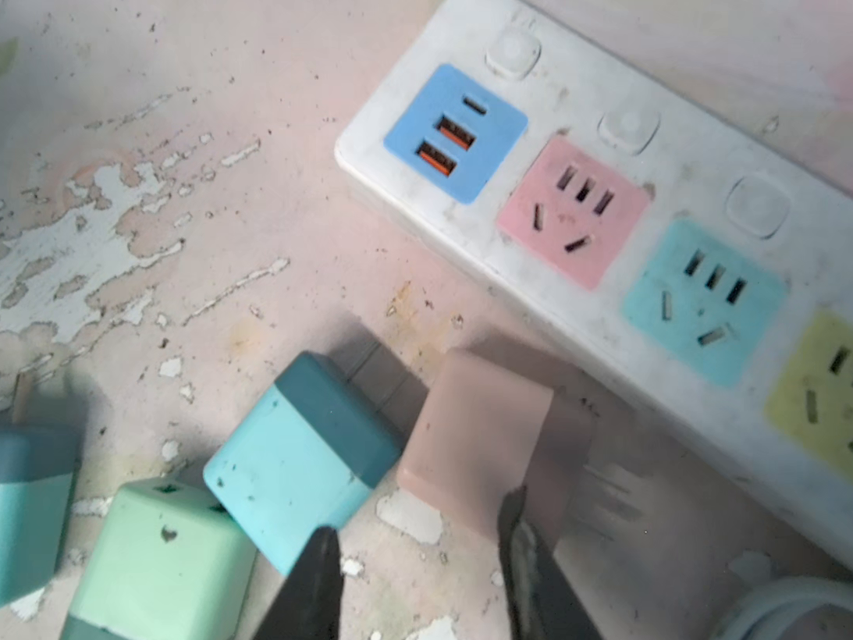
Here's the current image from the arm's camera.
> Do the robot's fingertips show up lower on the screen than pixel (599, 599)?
No.
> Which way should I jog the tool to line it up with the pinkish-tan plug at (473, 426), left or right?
Right.
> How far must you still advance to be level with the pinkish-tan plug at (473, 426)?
45 mm.
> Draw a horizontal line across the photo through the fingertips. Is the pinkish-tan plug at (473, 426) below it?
No.
